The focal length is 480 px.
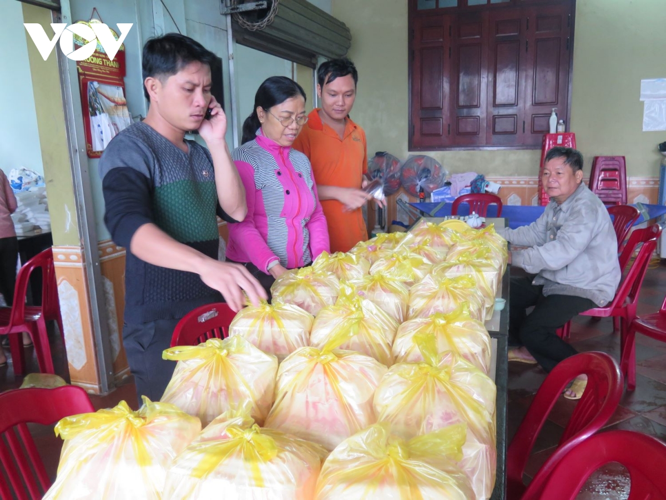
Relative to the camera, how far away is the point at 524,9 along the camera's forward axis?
5477 millimetres

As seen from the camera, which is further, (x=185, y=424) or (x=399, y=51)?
(x=399, y=51)

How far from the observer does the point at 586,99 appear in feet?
18.3

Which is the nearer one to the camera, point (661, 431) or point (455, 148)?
point (661, 431)

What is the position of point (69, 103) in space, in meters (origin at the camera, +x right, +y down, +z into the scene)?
(-1.32, -0.73, 2.40)

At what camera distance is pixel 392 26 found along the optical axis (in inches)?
236

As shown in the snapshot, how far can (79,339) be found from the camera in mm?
2652

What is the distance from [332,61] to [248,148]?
0.62 m

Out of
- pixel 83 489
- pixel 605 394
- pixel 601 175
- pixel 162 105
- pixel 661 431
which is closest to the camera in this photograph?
pixel 83 489

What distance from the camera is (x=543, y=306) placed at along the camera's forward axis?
270cm

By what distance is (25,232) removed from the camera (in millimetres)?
3873

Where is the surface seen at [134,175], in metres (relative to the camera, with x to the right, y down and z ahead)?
(-0.48, -0.18, 1.16)

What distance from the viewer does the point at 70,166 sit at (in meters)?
2.46

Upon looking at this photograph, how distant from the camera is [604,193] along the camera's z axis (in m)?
5.53

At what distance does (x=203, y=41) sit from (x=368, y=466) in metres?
3.49

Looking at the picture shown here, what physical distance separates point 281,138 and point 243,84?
128 inches

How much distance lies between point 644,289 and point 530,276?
231cm

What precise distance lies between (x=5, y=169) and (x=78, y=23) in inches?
141

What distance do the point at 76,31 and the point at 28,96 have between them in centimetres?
332

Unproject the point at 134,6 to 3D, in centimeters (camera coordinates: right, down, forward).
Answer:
(-115, -141, 277)

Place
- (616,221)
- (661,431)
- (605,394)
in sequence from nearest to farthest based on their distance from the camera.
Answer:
(605,394) < (661,431) < (616,221)

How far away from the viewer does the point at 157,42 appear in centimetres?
122
